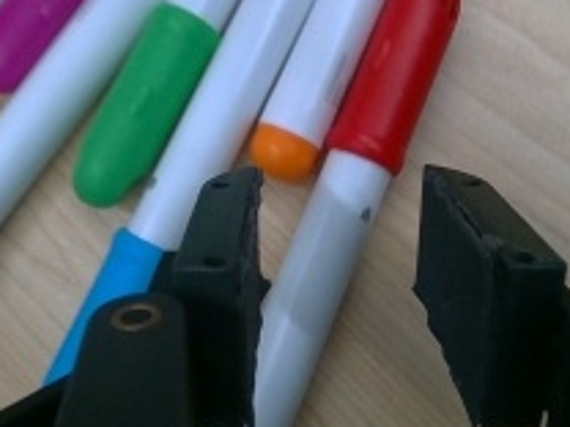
<question>What's the distance to the spot at <184, 130> from the camera position, in centimetres?</question>
<answer>About 12.7 cm</answer>
<question>How far away does the spot at <541, 286> sit from the point where this was shot, in centimetres?</question>
<answer>About 7.0 cm</answer>
<question>Find the distance between the spot at <58, 302> and the camera. In centimetres, please.</question>
<answer>About 14.0 cm</answer>
<question>what is distance of the spot at <291, 154> to the camera
In centimetres, please.</question>
<answer>About 12.7 cm</answer>
<question>Camera distance of the spot at <86, 17>, in centimetres?</question>
<answer>About 13.2 cm</answer>
<question>Has the spot at <376, 414> got more than 7 cm of space between it and the camera?</question>
<answer>Yes</answer>
<question>Please verify whether the lens is less than 9 cm from the spot at <445, 400>.</question>
<answer>No</answer>
<question>Determine the distance from the spot at <58, 302> to the spot at <184, 130>. In centimetres, please.</question>
<answer>About 5.1 cm</answer>
